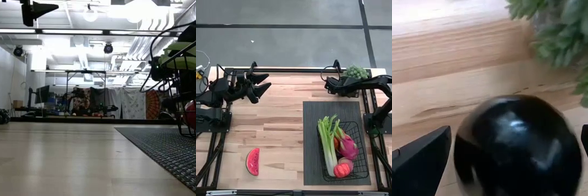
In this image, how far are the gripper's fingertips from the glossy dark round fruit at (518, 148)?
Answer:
0.033 m
